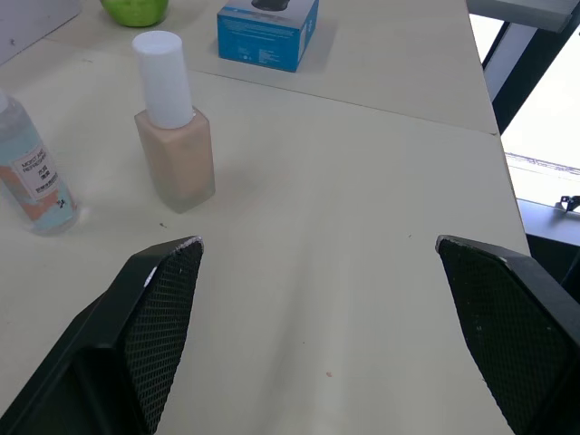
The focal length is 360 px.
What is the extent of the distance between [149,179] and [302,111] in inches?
5.95

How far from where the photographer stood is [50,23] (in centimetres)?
36.5

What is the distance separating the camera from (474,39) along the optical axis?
46.5cm

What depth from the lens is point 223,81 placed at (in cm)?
34.3

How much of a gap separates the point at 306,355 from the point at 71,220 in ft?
0.549

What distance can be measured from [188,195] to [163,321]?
167 mm

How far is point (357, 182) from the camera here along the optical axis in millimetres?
275

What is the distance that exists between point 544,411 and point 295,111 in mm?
295

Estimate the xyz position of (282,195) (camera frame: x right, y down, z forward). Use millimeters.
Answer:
(-7, -14, 258)

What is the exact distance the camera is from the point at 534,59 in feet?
2.518

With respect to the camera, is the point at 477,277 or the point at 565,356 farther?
the point at 477,277

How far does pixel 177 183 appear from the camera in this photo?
8.60 inches

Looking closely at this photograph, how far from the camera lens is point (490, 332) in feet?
0.253

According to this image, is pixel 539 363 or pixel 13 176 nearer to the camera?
pixel 539 363

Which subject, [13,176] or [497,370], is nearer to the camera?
[497,370]

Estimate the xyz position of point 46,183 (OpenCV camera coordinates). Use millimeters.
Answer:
(-134, -17, 192)

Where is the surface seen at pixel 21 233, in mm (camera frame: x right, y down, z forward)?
(-164, 12, 213)

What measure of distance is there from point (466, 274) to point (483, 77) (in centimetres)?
40.2

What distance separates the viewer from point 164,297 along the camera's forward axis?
74 millimetres

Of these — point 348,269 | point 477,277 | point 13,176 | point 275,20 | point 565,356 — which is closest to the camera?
point 565,356

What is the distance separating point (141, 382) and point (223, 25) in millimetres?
355

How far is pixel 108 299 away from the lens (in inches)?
2.54

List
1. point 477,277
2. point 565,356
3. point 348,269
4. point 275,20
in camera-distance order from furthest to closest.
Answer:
point 275,20
point 348,269
point 477,277
point 565,356
